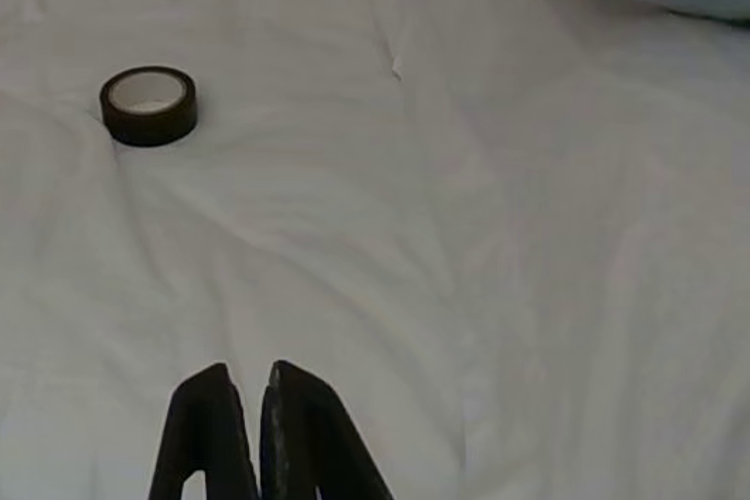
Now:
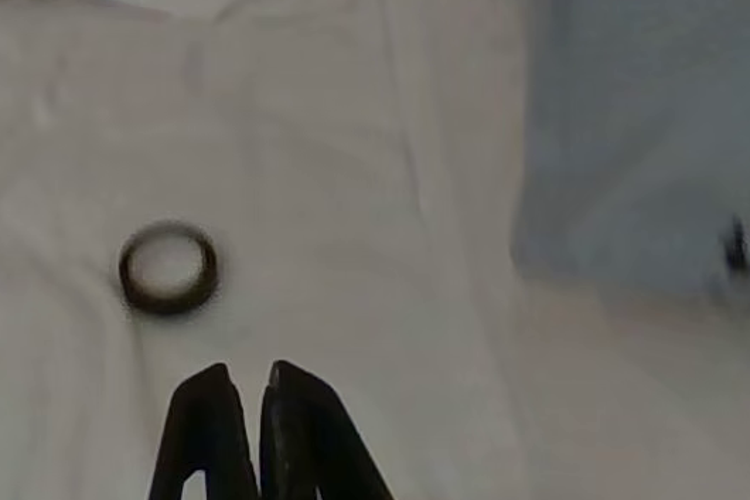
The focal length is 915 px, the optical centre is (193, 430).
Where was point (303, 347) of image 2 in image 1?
[279, 158]
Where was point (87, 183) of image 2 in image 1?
[71, 54]
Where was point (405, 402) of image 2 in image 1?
[381, 194]
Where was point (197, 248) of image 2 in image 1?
[178, 82]
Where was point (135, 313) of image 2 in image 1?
[114, 137]
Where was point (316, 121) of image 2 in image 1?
[293, 22]
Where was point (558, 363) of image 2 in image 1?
[532, 105]
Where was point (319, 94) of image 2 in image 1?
[296, 6]
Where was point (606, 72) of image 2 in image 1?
out of view
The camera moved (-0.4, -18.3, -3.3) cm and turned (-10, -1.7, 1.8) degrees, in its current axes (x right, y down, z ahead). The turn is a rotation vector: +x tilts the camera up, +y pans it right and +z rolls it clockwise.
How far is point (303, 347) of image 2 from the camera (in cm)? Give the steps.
Same point in image 1: (279, 158)
Lens distortion: small
Corrected for the turn = (279, 158) rotated by (10, 1.7, -1.8) degrees = (302, -32)
Shift in y = -32 − 347 = -379 px
Pixels from centre = -32 − 430 = -462 px
Depth = (focal length × move down − pixels from centre × move ahead) ÷ shift = (915 × (-18.3) − (-462) × (-3.3)) ÷ (-379) = (-16744.5 − 1524.6) ÷ (-379) = -18269.1 ÷ (-379) = 48.2 cm
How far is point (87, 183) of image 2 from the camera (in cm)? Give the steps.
Same point in image 1: (71, 54)
Lens distortion: small
Corrected for the turn = (71, 54) rotated by (10, 1.7, -1.8) degrees = (73, -143)
Shift in y = -143 − 183 = -326 px
Pixels from centre = -143 − 430 = -573 px
Depth = (focal length × move down − pixels from centre × move ahead) ÷ shift = (915 × (-18.3) − (-573) × (-3.3)) ÷ (-326) = (-16744.5 − 1890.9) ÷ (-326) = -18635.4 ÷ (-326) = 57.2 cm
